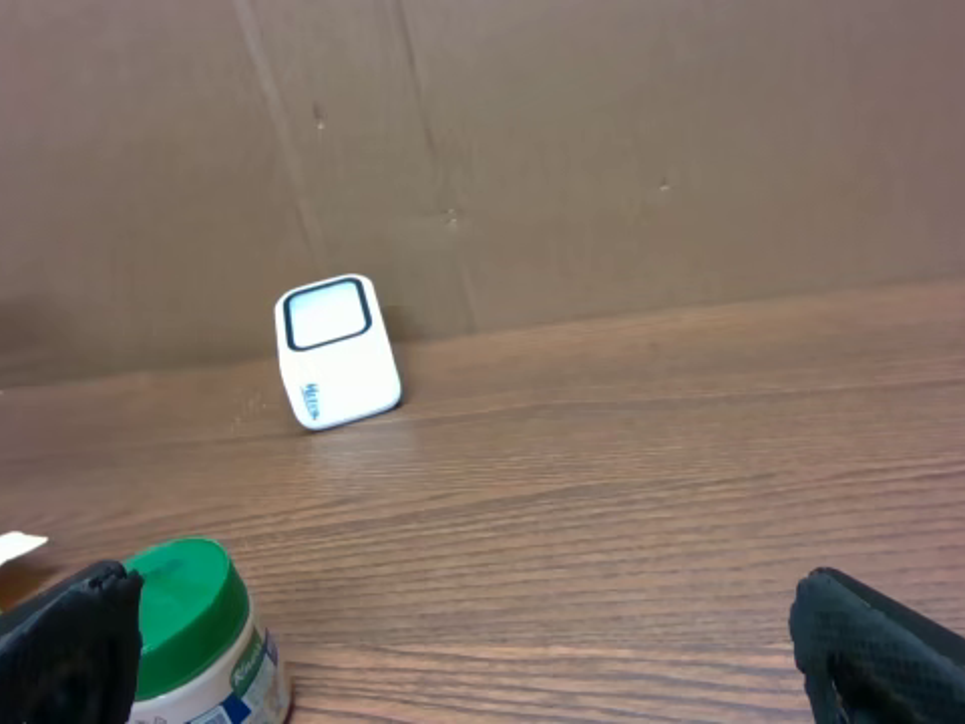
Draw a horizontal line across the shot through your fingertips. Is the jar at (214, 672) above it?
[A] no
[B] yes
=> A
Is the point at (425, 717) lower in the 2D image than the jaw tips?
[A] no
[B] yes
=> B
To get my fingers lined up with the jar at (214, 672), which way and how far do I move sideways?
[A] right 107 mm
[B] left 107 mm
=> B
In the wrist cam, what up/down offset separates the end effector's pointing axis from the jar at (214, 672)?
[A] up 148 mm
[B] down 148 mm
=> B
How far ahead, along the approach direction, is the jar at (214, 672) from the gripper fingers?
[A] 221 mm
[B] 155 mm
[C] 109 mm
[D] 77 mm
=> C
